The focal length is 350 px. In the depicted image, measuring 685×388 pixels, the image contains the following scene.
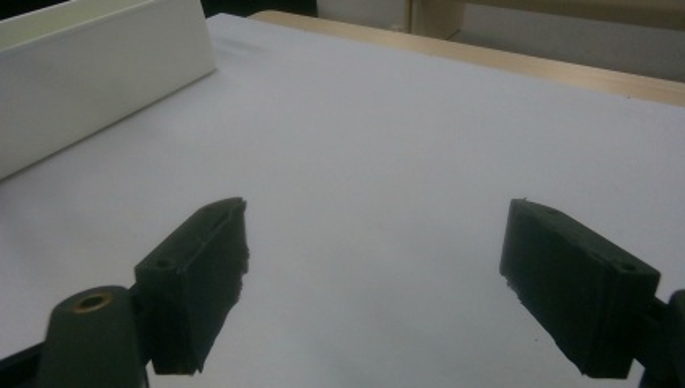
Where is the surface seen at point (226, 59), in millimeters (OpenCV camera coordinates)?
(-152, -178, 463)

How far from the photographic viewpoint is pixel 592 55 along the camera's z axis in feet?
5.578

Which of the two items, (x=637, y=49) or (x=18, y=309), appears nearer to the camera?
(x=18, y=309)

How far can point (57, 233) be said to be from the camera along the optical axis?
0.860 ft

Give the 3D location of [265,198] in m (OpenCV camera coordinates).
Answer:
(-0.059, 0.003, 0.271)

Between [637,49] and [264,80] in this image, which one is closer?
[264,80]

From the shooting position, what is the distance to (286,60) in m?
0.444

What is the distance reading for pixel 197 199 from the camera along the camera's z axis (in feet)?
0.907

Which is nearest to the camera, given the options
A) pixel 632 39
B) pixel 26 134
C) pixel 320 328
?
pixel 320 328

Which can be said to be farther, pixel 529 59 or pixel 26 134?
pixel 529 59

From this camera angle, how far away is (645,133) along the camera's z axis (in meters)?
0.289

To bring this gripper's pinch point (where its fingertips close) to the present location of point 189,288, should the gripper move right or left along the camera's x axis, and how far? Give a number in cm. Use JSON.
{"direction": "left", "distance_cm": 3.7}

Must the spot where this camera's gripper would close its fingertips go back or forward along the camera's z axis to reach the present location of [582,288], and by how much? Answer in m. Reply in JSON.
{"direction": "back", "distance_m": 0.042}

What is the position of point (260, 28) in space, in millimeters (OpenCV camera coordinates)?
(-124, -253, 535)

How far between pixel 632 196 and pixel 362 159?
19.5cm

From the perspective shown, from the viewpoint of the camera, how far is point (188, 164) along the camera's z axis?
0.310 m

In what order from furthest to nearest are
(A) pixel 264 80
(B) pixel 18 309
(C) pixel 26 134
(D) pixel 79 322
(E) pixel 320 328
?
(A) pixel 264 80 > (C) pixel 26 134 > (B) pixel 18 309 > (E) pixel 320 328 > (D) pixel 79 322

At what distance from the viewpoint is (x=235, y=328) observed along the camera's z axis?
0.199m

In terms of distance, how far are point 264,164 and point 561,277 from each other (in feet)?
0.841

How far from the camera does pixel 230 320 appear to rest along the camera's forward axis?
20.2cm

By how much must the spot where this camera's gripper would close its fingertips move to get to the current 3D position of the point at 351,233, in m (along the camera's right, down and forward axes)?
(-0.002, 0.021, 0.128)

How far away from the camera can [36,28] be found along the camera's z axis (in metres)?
0.353

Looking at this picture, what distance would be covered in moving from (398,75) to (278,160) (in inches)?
7.15

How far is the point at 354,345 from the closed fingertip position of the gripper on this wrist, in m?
0.105

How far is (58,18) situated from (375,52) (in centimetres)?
34.6

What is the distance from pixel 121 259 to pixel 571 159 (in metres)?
0.341

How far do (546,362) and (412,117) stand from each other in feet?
0.742
